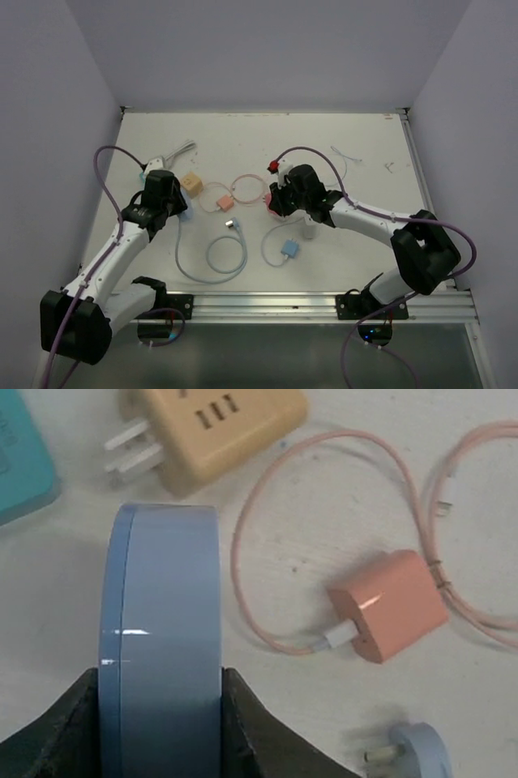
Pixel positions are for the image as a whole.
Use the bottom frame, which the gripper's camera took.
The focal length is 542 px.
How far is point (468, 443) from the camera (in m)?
0.289
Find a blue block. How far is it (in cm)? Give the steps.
Pixel: (159, 612)
Endpoints: (99, 709), (220, 709)
Size in pixels = 220 - 99 = 121 px
Actual size ≈ 2.7 cm
Depth = focal length * actual size / size in pixels = 542 * 2.7 / 121 = 12.1 cm
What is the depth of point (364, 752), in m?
0.282
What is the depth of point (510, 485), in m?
0.299
